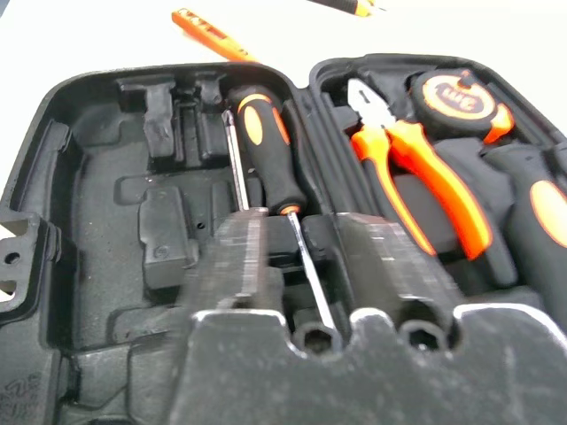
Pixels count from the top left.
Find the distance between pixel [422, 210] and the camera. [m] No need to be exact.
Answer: 0.18 m
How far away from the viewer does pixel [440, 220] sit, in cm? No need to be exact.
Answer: 17 cm
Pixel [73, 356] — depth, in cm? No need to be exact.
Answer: 13 cm
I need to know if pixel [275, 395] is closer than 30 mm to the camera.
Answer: nope
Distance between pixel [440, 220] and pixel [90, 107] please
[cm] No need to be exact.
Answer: 20 cm
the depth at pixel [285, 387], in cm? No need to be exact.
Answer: 5 cm
